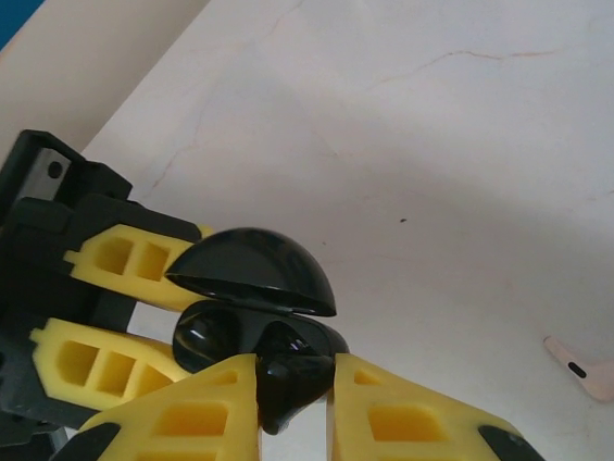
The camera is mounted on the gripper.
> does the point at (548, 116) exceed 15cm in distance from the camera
Yes.
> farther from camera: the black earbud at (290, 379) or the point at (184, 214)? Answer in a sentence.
The more distant is the point at (184, 214).
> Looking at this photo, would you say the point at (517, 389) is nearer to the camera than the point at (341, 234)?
Yes.
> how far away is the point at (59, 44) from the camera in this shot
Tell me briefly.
Roughly 53.9cm from the viewpoint.
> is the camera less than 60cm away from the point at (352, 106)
Yes.
